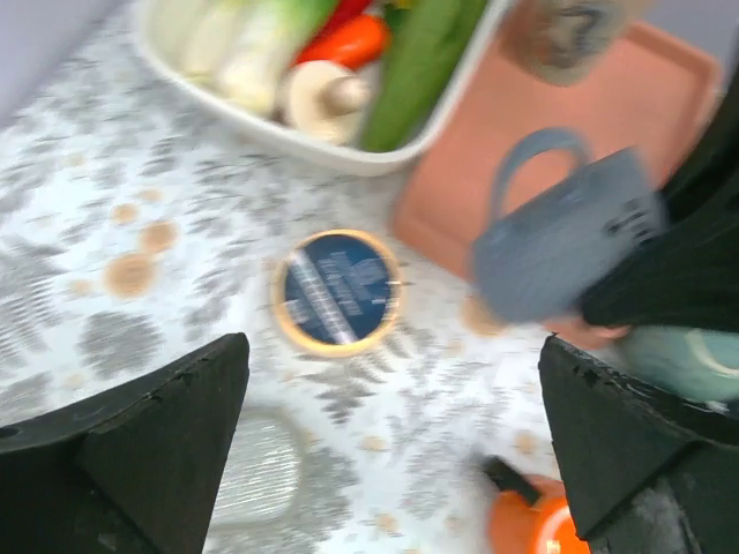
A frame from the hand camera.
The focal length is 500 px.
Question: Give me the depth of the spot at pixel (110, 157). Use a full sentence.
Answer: The spot at pixel (110, 157) lies at roughly 18.4 in from the camera.

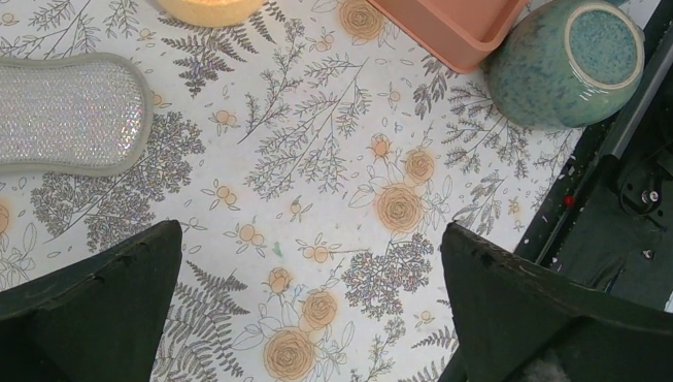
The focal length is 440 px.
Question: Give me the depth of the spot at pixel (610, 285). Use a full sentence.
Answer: The spot at pixel (610, 285) lies at roughly 16.5 in from the camera.

